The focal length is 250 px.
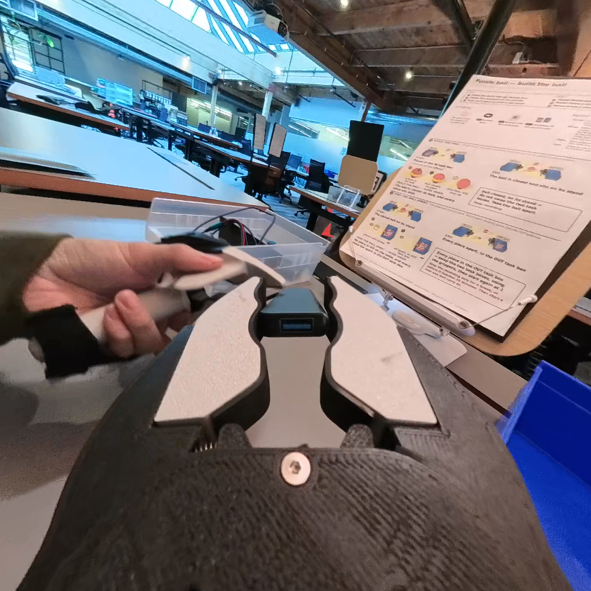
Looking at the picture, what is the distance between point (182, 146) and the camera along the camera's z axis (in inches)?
191.36

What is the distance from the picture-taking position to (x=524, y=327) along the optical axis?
32.9 centimetres

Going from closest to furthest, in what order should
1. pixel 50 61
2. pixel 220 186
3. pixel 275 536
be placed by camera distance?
pixel 275 536 < pixel 220 186 < pixel 50 61

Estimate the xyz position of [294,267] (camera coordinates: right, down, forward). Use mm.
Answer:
(-2, -57, 499)

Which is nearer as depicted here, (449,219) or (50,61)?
(449,219)

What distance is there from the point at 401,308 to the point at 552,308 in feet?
0.92

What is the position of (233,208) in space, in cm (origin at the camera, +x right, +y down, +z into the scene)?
(-14.0, -19.7, 55.9)

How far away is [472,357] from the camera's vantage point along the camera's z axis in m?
0.49

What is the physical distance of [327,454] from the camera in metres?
0.05

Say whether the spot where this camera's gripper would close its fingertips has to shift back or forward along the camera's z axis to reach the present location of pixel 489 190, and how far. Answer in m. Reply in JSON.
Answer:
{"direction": "forward", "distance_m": 0.252}

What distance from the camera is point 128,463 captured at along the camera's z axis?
5.4 centimetres

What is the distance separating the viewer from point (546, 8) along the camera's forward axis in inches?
113.70

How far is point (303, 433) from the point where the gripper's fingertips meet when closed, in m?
0.18

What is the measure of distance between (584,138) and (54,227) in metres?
0.87

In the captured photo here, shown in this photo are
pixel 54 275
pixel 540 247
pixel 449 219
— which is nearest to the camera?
pixel 54 275

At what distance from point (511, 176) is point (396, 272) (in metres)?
0.22

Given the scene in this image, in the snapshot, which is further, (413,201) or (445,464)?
(413,201)

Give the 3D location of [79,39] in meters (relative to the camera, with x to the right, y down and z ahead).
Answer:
(-4.194, -4.971, 4.816)

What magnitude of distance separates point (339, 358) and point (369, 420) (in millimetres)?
20

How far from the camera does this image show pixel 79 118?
2122mm

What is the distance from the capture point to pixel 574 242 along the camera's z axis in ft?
1.08

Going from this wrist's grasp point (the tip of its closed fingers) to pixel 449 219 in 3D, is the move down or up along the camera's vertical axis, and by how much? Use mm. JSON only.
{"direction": "up", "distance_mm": 118}

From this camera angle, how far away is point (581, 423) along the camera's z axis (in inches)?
11.82

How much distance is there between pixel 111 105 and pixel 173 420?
649.0cm

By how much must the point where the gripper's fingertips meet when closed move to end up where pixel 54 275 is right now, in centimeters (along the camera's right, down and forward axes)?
(-15.7, -0.5, 1.7)

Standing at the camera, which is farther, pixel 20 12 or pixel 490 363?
pixel 20 12

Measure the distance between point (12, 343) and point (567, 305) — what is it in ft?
2.06
